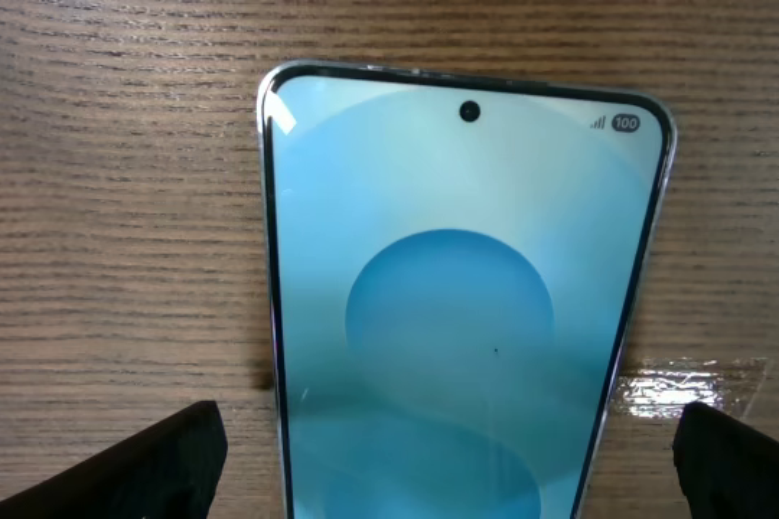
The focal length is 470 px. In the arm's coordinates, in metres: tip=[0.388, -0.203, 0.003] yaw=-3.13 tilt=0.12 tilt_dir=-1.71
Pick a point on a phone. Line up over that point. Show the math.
Phone: pixel (462, 189)
Spot straight below the gripper: (450, 410)
Gap right in the picture ≈ 0.002 m
Gap up in the picture ≈ 0.048 m
Picture right, in the arm's axes = (cos(yaw), sin(yaw)) = (cos(-3.13), sin(-3.13)) = (-1.000, -0.012)
Picture up, in the arm's axes = (-sin(yaw), cos(yaw)) = (0.012, -1.000)
Move = gap right · picture right + gap up · picture up = 0.002 · (-1.000, -0.012) + 0.048 · (0.012, -1.000) = (-0.001, -0.048) m
Target = tip + move = (0.388, -0.203) + (-0.001, -0.048) = (0.387, -0.251) m
Length of the move = √((-0.001)² + (-0.048)²) = 0.048 m
Lined up before moving (within 0.02 m)? 0.048 ≥ 0.02, so no
